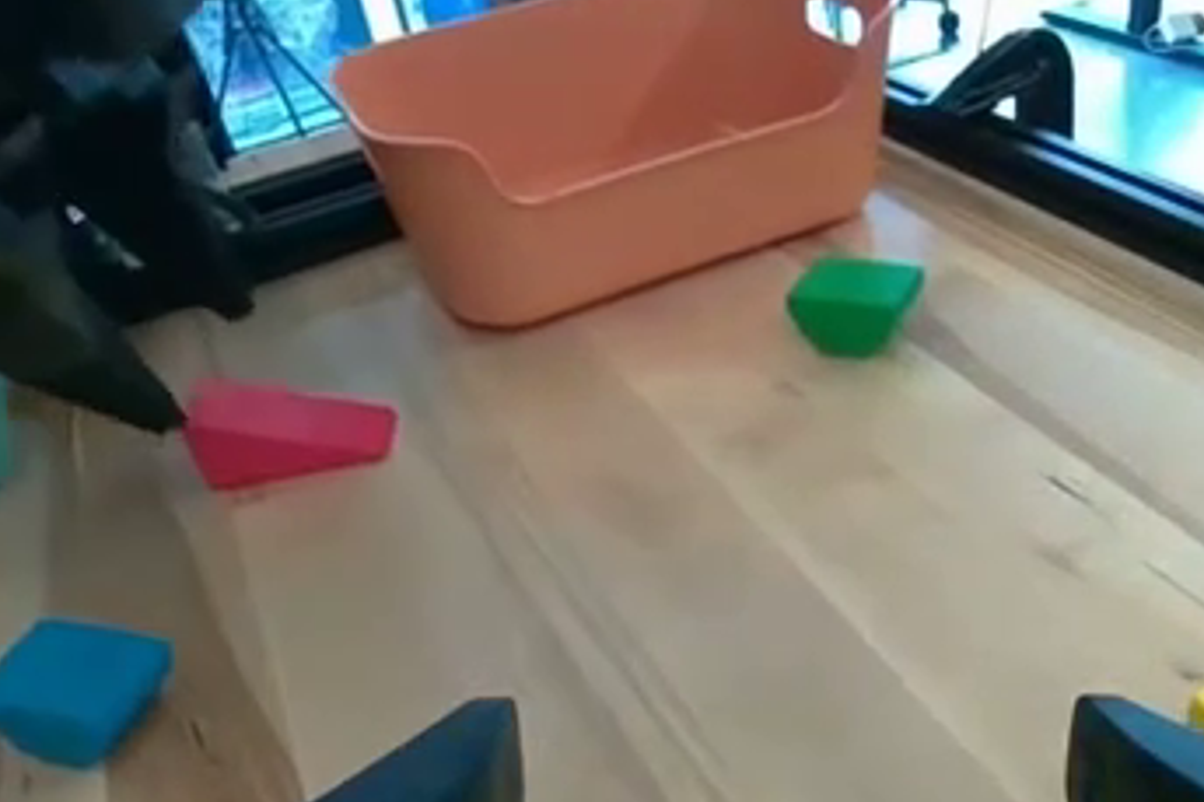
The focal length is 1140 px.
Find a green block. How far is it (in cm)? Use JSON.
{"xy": [855, 295], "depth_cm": 36.6}
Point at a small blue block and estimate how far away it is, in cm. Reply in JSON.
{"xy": [68, 688], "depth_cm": 27.3}
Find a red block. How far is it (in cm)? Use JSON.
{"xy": [271, 436], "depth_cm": 35.9}
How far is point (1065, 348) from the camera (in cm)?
36.4
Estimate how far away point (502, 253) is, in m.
0.399
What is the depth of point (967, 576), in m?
0.289
